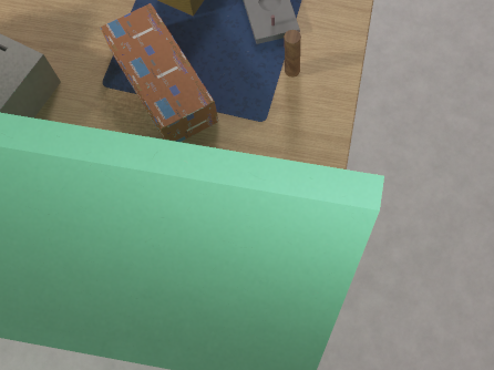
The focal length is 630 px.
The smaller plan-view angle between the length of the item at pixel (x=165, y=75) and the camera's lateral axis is 60°.
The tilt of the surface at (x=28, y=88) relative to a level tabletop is 90°.
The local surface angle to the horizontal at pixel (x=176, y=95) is 0°.
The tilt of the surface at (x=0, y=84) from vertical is 90°.
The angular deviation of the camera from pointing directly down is 23°.
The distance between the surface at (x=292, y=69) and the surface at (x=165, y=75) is 7in.
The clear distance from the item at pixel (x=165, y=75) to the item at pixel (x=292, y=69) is 5in.
